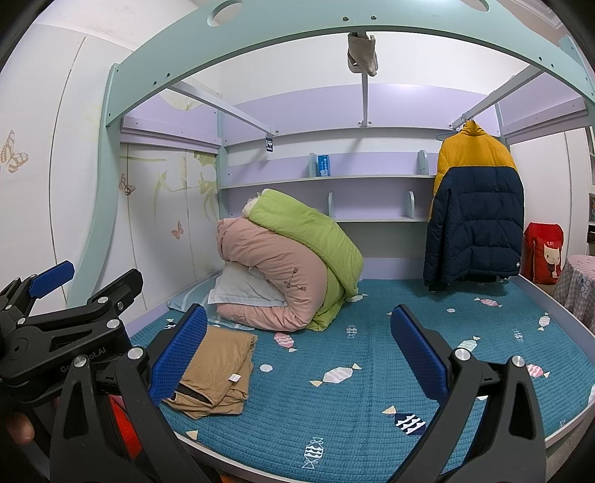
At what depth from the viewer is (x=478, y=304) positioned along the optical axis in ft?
2.675

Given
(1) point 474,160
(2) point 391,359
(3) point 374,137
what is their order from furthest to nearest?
(3) point 374,137
(1) point 474,160
(2) point 391,359

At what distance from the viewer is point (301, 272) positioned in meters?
0.829

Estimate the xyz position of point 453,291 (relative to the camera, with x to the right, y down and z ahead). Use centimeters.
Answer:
(82.9, 25.9, 98.7)

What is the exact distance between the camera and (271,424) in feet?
1.418

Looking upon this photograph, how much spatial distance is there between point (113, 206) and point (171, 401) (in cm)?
70.3

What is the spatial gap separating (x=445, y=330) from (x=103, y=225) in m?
1.359

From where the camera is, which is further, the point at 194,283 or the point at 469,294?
the point at 194,283

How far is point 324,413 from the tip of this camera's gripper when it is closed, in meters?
0.525

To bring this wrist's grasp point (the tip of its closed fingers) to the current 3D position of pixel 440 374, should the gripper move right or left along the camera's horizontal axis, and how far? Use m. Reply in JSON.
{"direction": "right", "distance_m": 0.051}

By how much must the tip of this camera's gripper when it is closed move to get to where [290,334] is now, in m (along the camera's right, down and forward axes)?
(-0.026, 0.321, 0.713)

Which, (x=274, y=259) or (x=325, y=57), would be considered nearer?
(x=274, y=259)

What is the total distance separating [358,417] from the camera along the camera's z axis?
1.415 ft

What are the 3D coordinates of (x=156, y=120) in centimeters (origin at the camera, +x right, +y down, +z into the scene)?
(-65.4, -57.0, 80.4)

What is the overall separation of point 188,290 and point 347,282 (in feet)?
2.585

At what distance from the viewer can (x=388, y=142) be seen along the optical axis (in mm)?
1129

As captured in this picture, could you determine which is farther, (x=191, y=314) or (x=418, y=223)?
(x=418, y=223)

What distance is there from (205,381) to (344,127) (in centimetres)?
129.6

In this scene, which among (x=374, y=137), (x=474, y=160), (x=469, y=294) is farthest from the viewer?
(x=374, y=137)

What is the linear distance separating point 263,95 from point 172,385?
1514 mm

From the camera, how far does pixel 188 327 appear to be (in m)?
0.092

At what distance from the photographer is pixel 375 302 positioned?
1.031 m

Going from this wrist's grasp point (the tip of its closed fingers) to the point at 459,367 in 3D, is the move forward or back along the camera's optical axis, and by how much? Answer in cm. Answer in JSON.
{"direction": "back", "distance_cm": 7.1}

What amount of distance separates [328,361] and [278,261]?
1.320 ft

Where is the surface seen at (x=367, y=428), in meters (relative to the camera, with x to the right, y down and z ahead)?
(0.166, 0.442, 0.392)

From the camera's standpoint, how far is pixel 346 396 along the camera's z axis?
511mm

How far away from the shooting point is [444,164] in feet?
2.621
